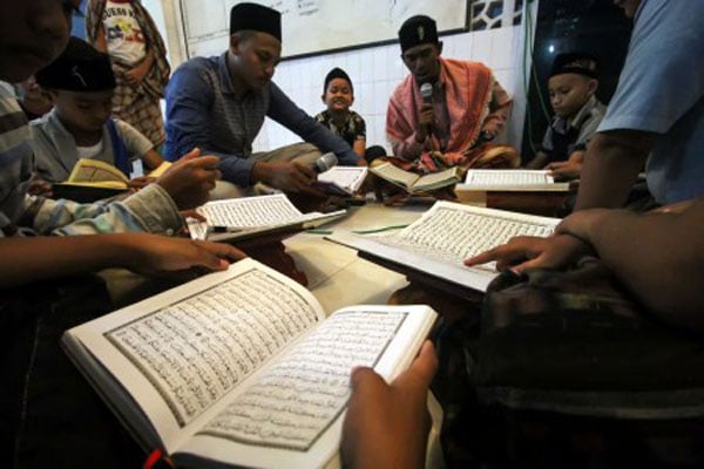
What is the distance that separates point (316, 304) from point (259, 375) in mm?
133

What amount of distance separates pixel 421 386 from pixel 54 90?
1.41 meters

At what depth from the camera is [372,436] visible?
243mm

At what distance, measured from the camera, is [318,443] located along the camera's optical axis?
0.25 metres

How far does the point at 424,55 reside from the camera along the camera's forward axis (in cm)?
163

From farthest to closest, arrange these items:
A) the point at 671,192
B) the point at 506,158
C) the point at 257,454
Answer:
the point at 506,158
the point at 671,192
the point at 257,454

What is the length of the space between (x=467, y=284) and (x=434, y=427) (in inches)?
6.2

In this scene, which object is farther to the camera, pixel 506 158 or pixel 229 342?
pixel 506 158

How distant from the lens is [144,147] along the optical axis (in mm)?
1456

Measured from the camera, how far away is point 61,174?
3.71ft

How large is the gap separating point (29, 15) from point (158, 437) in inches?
17.4

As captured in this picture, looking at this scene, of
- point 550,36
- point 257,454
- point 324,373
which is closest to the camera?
point 257,454

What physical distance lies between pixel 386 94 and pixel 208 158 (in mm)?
1832

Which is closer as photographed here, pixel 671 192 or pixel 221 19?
pixel 671 192

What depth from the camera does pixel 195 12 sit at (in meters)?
2.69

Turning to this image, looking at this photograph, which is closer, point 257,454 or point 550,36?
point 257,454

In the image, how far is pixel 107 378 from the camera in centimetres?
29

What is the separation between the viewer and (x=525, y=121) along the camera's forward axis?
6.31 feet

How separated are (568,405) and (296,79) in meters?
2.65

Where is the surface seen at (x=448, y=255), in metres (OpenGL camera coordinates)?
(0.15, -0.03, -0.56)

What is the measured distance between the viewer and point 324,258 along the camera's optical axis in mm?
860

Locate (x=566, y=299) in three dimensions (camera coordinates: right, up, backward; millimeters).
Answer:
(178, -54, -300)

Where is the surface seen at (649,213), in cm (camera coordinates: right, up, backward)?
(28, 2, -34)
